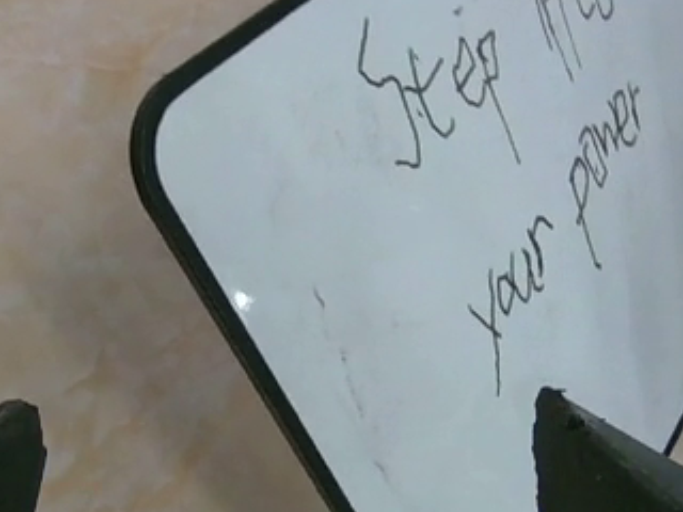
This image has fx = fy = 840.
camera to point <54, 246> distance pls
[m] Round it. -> Roughly 0.39 m.
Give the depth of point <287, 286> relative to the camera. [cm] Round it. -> Roughly 25 cm.
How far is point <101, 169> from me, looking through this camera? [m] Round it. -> Roughly 0.42 m.
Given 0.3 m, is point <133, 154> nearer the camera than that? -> Yes.
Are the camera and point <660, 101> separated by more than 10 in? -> Yes.
